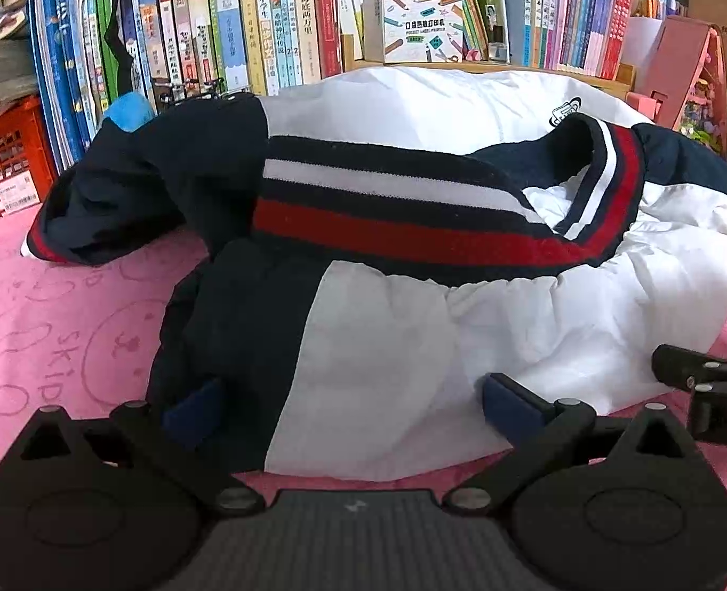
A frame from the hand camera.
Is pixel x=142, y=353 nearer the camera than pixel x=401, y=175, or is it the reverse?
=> pixel x=401, y=175
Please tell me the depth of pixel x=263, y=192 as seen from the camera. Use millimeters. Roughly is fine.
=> approx. 152 millimeters
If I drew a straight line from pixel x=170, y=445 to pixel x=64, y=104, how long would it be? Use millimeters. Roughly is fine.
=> approx. 442 millimeters
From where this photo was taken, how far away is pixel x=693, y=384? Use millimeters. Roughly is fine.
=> approx. 123 millimeters
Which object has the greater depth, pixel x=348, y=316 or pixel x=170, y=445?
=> pixel x=348, y=316
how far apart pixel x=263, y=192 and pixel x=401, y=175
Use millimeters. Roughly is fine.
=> approx. 54 millimeters
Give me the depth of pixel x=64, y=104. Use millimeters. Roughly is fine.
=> approx. 308 millimeters
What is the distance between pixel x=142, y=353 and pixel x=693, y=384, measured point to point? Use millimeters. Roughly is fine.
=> approx. 252 millimeters
